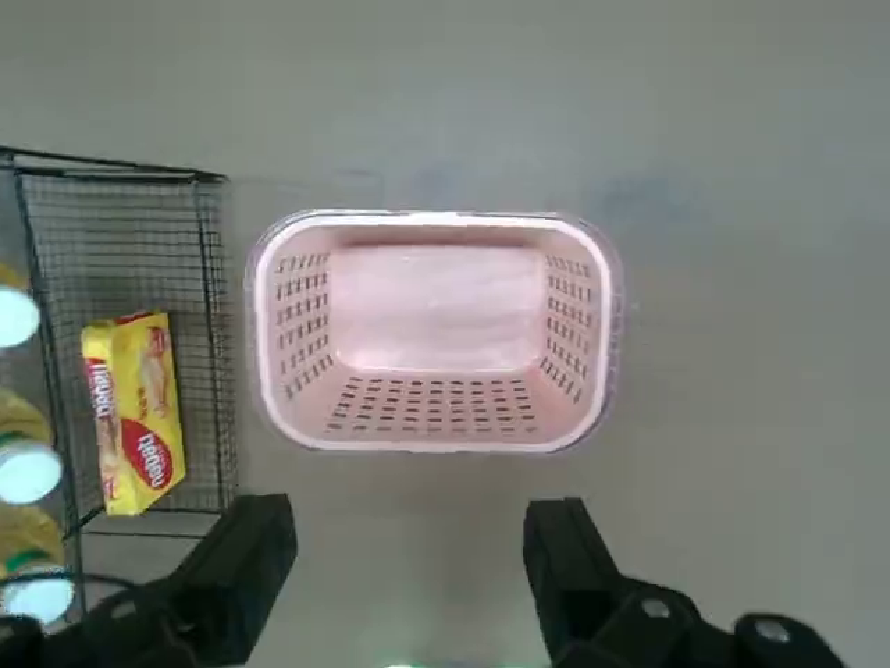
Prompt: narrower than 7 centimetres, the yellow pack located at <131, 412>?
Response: no

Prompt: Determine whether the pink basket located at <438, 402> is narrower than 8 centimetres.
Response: no

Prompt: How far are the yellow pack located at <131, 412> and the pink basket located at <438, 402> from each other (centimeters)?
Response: 31 centimetres

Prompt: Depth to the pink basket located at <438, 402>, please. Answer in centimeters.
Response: 55 centimetres

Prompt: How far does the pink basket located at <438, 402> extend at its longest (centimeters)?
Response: 29 centimetres

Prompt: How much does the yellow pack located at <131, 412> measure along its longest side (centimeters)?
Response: 20 centimetres

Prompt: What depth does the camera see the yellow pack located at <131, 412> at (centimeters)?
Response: 55 centimetres

